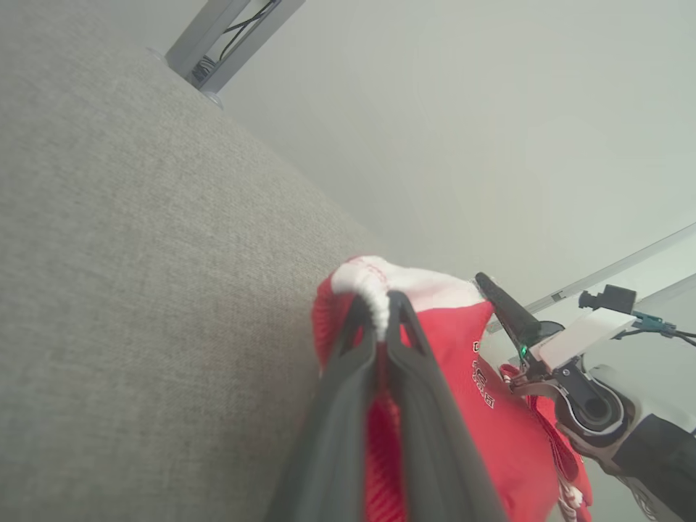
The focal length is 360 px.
Q: Which is farther from the spot the photo was taken from, the spot at (x=461, y=269) or the spot at (x=196, y=344)?
A: the spot at (x=461, y=269)
Q: Which is farther from the spot the photo was taken from, the spot at (x=110, y=427) or the spot at (x=299, y=126)?
A: the spot at (x=299, y=126)
Q: Which is farther from the spot the photo was taken from, the spot at (x=475, y=262) or the spot at (x=641, y=141)?
A: the spot at (x=475, y=262)
